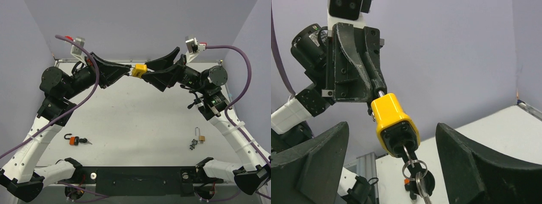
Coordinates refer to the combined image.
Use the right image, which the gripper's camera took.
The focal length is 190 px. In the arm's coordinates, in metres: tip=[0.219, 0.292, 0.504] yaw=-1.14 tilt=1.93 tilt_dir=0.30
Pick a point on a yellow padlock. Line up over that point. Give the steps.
Yellow padlock: pixel (392, 121)
Where the gripper would land: (391, 126)
Error right in the picture ≈ 0.003 m
Error up in the picture ≈ -0.006 m, after correcting for the viewing angle (in raw pixels, the point is above the landing spot)
Picture right, in the arm's axes = (cos(yaw), sin(yaw)) = (cos(-1.14), sin(-1.14)) = (0.418, -0.909)
Picture up, in the arm's axes = (-sin(yaw), cos(yaw)) = (0.909, 0.418)
Move = error right × picture right + error up × picture up = 0.003 × (0.418, -0.909) + (-0.006) × (0.909, 0.418) = (-0.004, -0.005) m
Target = tip + move = (0.219, 0.292) + (-0.004, -0.005) = (0.215, 0.287) m
Distance to move = √((-0.004)² + (-0.005)²) = 0.006 m
Lined up to begin with (within 0.02 m)? 0.006 < 0.02, so yes
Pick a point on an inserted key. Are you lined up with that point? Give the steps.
Inserted key: pixel (406, 152)
Where the gripper would land: (391, 126)
Error right in the picture ≈ 0.005 m
Error up in the picture ≈ -0.017 m
Picture right, in the arm's axes = (cos(yaw), sin(yaw)) = (cos(-1.14), sin(-1.14)) = (0.418, -0.909)
Picture up, in the arm's axes = (-sin(yaw), cos(yaw)) = (0.909, 0.418)
Move = error right × picture right + error up × picture up = 0.005 × (0.418, -0.909) + (-0.017) × (0.909, 0.418) = (-0.013, -0.012) m
Target = tip + move = (0.219, 0.292) + (-0.013, -0.012) = (0.206, 0.280) m
Distance to move = √((-0.013)² + (-0.012)²) = 0.018 m
Lined up (within 0.02 m)? 0.018 < 0.02, so yes
